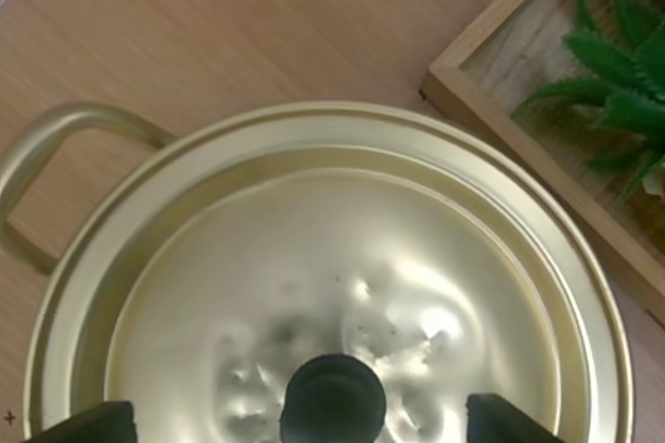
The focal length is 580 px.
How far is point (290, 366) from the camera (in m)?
0.162
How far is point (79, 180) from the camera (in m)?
0.232
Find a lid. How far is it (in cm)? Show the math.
Location: (293, 235)
Endpoints: (30, 373), (630, 373)
Span in pixels = 630 - 30 = 600 px
Actual span ≈ 17.0 cm
Depth = focal length × actual span / span in pixels = 580 × 17.0 / 600 = 16.4 cm
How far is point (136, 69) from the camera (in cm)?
23.2
